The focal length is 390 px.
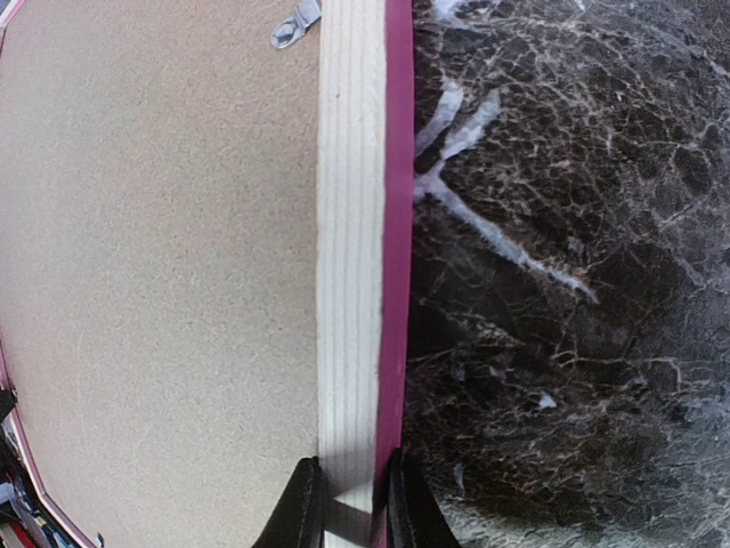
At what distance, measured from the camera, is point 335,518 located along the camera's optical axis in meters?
0.085

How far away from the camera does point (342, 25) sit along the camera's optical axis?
0.226 feet

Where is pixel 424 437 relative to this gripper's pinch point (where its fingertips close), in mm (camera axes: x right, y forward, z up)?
(18, 1, 10)

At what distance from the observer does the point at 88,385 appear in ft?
0.486

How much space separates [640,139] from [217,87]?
0.107m

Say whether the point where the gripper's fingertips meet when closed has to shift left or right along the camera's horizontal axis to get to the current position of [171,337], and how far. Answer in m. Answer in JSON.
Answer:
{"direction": "left", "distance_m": 0.059}

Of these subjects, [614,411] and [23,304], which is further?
[23,304]

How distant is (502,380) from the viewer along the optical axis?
0.277ft

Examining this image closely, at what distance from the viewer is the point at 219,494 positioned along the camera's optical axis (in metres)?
0.121

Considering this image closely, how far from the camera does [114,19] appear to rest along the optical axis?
115 mm

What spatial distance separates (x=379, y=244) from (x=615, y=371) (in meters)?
0.061

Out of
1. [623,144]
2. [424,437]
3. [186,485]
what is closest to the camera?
[623,144]

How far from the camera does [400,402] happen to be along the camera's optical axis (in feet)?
0.294

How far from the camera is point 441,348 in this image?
0.090 metres

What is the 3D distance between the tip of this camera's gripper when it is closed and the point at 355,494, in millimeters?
12

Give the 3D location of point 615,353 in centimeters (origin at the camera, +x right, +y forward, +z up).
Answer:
(5.8, 7.2, -1.7)

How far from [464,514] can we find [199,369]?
0.090 meters

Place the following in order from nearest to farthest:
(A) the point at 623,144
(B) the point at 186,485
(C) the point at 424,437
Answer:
1. (A) the point at 623,144
2. (C) the point at 424,437
3. (B) the point at 186,485

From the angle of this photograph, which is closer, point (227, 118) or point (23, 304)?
point (227, 118)

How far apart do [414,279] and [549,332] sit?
0.033 metres

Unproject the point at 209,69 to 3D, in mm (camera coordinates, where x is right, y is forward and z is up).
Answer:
(-42, 97, 59)

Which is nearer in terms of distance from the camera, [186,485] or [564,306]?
[564,306]

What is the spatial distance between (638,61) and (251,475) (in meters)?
0.156

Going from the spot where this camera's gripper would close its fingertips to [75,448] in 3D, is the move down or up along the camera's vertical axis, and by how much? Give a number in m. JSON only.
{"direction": "down", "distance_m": 0.049}

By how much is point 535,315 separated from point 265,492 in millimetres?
98

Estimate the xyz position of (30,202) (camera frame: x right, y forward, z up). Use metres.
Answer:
(-0.171, 0.154, 0.038)

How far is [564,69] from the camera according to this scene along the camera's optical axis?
0.225 feet
